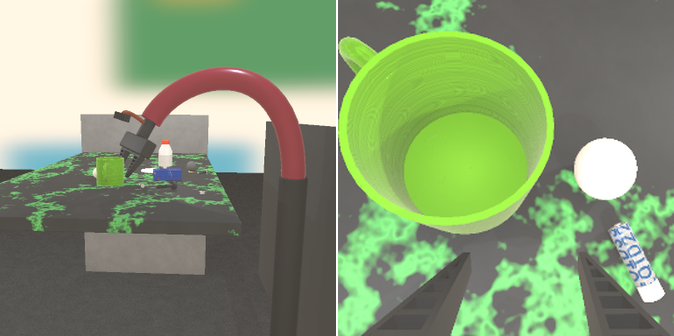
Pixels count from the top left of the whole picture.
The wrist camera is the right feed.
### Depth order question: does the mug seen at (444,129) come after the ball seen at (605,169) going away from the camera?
Yes.

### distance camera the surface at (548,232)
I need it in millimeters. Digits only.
192

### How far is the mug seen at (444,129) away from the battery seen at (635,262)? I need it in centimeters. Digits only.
15.3

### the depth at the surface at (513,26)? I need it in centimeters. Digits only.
23.3

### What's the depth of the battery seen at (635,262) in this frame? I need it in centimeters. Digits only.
17.5

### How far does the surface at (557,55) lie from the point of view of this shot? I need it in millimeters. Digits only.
228

